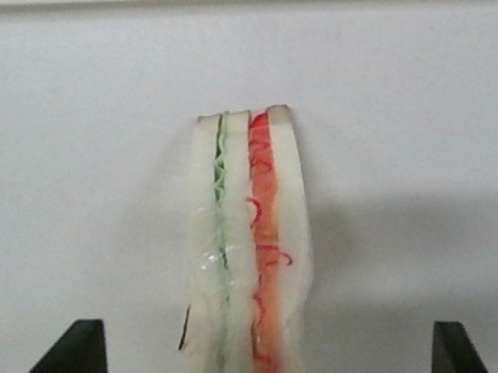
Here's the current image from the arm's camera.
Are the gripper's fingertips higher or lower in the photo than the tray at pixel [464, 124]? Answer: Lower.
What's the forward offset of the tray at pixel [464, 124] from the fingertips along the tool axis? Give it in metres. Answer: 0.144m.
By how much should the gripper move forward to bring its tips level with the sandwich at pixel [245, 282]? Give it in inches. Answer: 2.3in.
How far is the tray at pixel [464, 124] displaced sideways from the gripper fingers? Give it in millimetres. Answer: Right by 88mm.
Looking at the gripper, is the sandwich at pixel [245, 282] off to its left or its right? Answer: Left.
